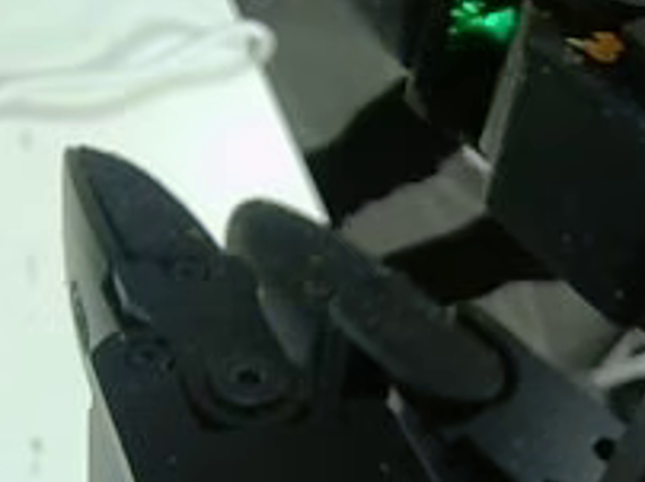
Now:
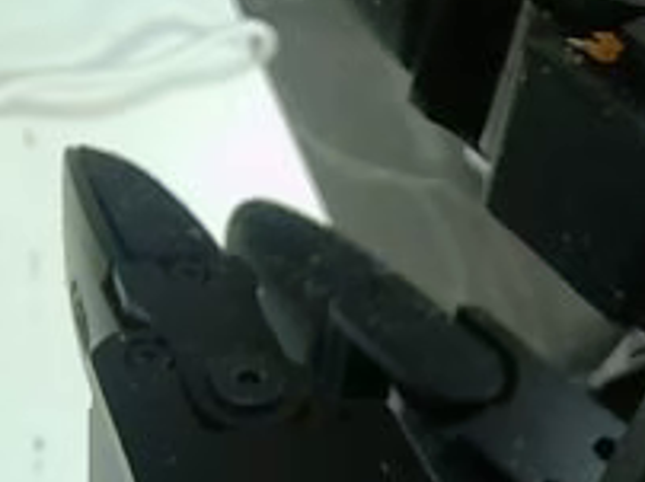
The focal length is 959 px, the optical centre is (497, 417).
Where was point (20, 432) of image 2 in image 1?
[18, 434]
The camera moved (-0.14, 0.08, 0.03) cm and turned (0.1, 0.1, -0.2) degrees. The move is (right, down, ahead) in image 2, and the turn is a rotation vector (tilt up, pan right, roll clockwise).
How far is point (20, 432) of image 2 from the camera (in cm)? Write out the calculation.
Match in image 1: (18, 434)
Lens distortion: small
Corrected for the turn = (18, 434) rotated by (-0.1, -0.1, 0.2) degrees = (16, 434)
Shift in x = 16 - 20 = -4 px, too small to triangulate
Depth: about 31.1 cm
